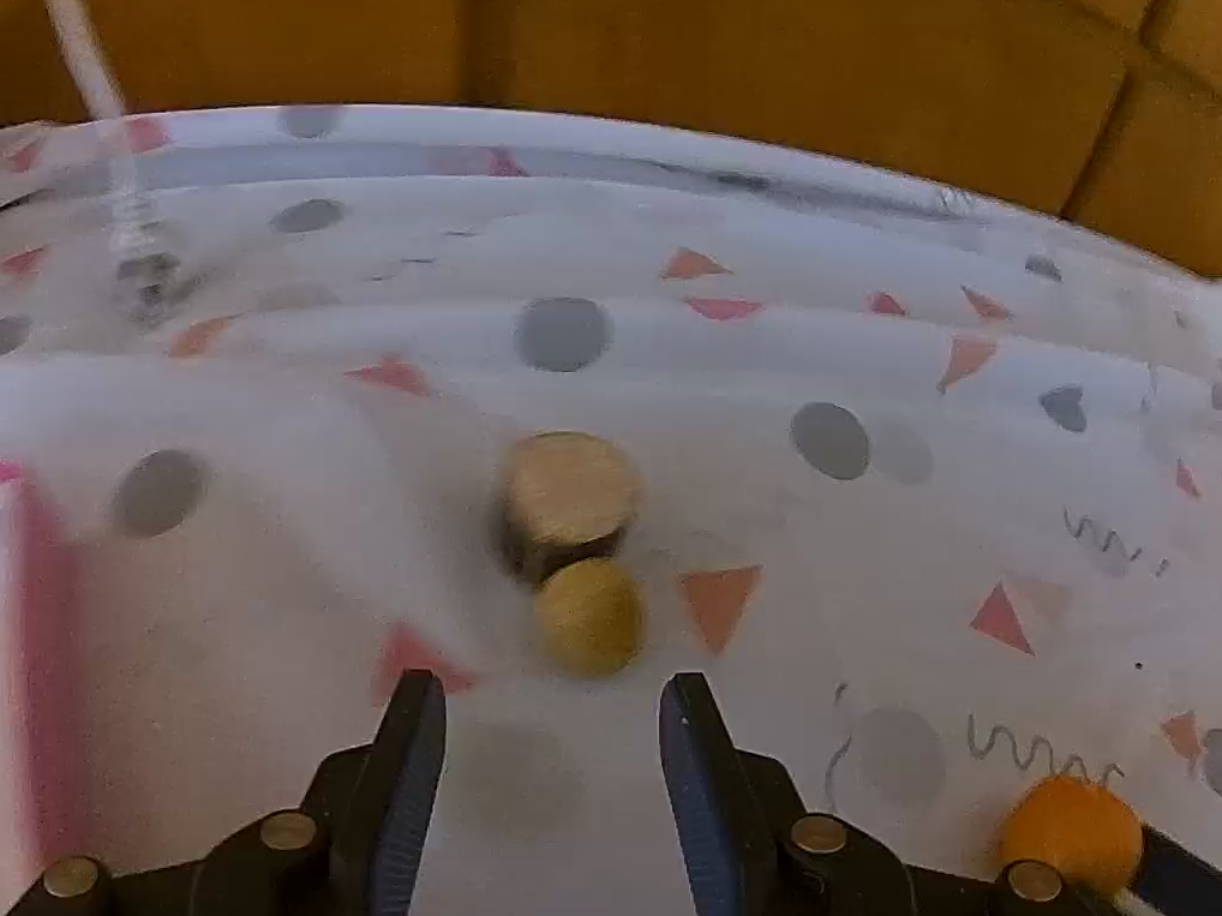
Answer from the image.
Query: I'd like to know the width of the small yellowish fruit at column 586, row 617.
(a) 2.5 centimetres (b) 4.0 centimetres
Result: a
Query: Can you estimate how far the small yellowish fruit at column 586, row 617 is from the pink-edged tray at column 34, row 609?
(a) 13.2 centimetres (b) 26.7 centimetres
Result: a
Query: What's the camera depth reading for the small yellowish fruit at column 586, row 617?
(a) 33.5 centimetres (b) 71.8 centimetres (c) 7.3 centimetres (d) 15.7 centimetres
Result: d
